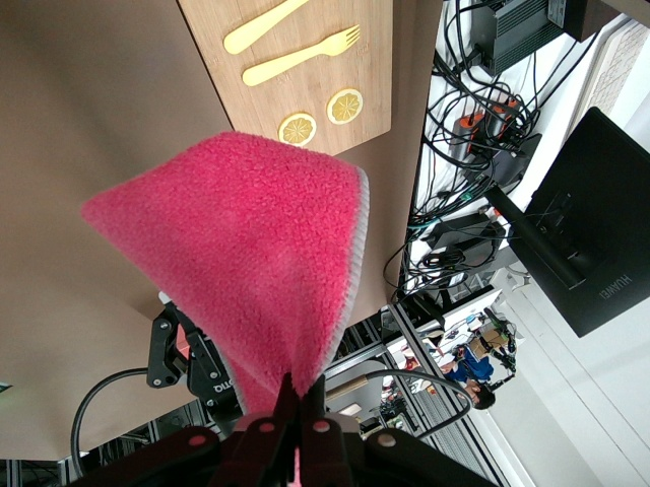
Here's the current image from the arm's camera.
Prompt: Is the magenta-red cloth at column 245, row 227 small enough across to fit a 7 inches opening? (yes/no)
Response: Yes

